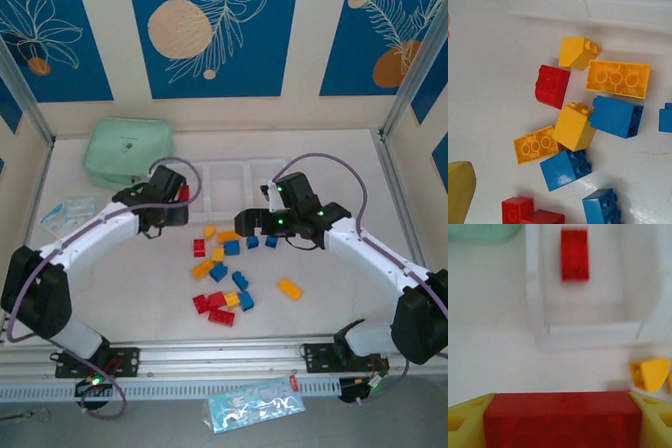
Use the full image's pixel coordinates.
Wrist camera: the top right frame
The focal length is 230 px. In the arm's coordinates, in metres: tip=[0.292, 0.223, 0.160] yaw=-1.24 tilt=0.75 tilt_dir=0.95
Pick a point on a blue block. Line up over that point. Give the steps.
Blue block: pixel (616, 116)
Going straight down, the gripper lands at: (662, 142)
Gap right in the picture ≈ -0.034 m
Gap up in the picture ≈ 0.024 m
Picture right, in the arm's axes = (cos(yaw), sin(yaw)) = (cos(-1.24), sin(-1.24)) = (0.325, -0.946)
Picture up, in the arm's axes = (-sin(yaw), cos(yaw)) = (0.946, 0.325)
Move = gap right · picture right + gap up · picture up = -0.034 · (0.325, -0.946) + 0.024 · (0.946, 0.325) = (0.012, 0.040) m
Goal = tip + move = (0.292, 0.223) + (0.012, 0.040) = (0.304, 0.263) m
Length of the move = √(0.012² + 0.040²) = 0.042 m
Already lined up (within 0.02 m)? 0.042 ≥ 0.02, so no
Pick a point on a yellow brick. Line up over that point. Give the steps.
Yellow brick: pixel (576, 52)
Going straight down, the gripper lands at: (662, 142)
Gap right in the picture ≈ -0.077 m
Gap up in the picture ≈ 0.090 m
Picture right, in the arm's axes = (cos(yaw), sin(yaw)) = (cos(-1.24), sin(-1.24)) = (0.325, -0.946)
Picture up, in the arm's axes = (-sin(yaw), cos(yaw)) = (0.946, 0.325)
Move = gap right · picture right + gap up · picture up = -0.077 · (0.325, -0.946) + 0.090 · (0.946, 0.325) = (0.060, 0.102) m
Goal = tip + move = (0.292, 0.223) + (0.060, 0.102) = (0.352, 0.325) m
Length of the move = √(0.060² + 0.102²) = 0.118 m
Already lined up (within 0.02 m)? 0.118 ≥ 0.02, so no
